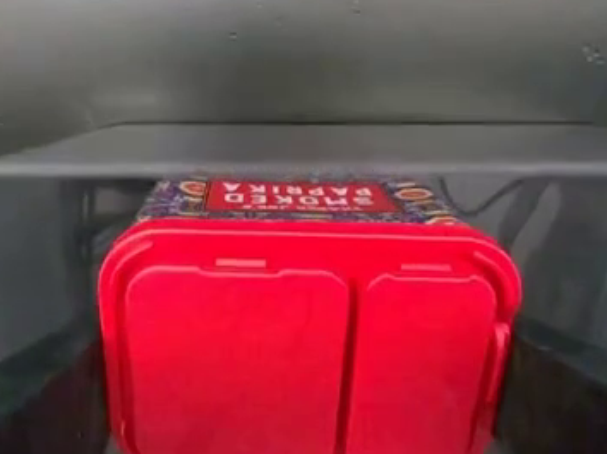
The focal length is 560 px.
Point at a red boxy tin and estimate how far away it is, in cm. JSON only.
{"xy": [311, 300], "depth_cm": 8.2}
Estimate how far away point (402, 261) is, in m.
0.083
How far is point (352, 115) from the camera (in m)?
0.155
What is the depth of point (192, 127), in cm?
15.6
